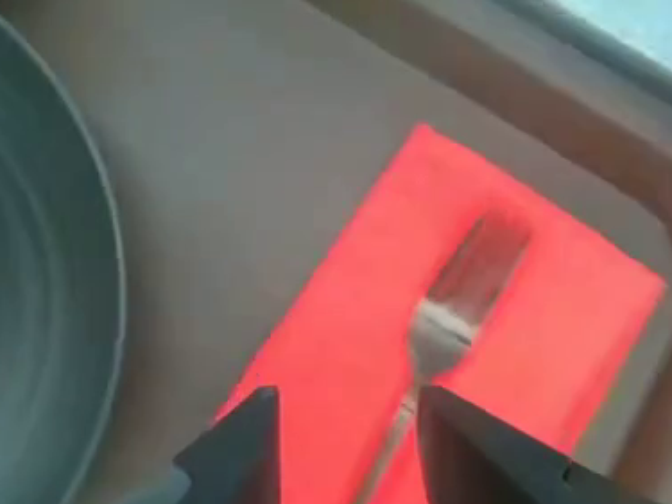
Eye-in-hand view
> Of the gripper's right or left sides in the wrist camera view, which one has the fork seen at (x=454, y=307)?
right
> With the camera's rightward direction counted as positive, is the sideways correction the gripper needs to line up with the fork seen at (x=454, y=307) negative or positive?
positive
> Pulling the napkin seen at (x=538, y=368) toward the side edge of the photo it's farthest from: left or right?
left
